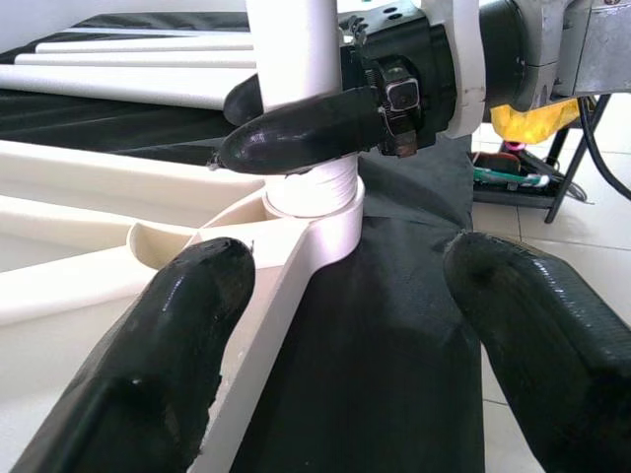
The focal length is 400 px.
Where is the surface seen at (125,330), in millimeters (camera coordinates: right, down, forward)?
(-30, 15, 62)

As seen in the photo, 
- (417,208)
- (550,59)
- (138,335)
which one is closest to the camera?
(138,335)

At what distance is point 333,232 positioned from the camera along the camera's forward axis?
24.5cm

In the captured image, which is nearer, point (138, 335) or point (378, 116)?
point (138, 335)

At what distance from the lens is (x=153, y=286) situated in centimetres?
7.4

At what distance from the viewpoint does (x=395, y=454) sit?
0.178 metres

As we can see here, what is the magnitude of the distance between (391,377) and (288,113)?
138mm

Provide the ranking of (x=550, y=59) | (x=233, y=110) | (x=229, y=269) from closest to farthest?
(x=229, y=269) < (x=550, y=59) < (x=233, y=110)

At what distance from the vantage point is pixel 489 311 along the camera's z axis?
82mm

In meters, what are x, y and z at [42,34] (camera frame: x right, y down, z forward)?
(-0.489, -0.362, 0.713)

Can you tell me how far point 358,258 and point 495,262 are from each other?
0.194 metres

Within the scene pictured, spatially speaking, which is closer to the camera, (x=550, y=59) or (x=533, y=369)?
(x=533, y=369)

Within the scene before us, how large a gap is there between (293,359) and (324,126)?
0.124 m

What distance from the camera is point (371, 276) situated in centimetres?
26.0

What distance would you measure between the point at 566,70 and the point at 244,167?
0.453 ft

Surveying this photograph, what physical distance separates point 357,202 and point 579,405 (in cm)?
19.2

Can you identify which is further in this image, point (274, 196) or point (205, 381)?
point (274, 196)

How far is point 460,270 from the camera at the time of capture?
0.095 meters

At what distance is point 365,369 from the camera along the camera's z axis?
0.209m

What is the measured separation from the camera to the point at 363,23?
16.8 centimetres

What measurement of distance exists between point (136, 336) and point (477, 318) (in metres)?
0.070

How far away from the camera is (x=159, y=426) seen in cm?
6.0

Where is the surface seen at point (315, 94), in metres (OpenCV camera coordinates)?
(0.000, -0.060, 0.169)
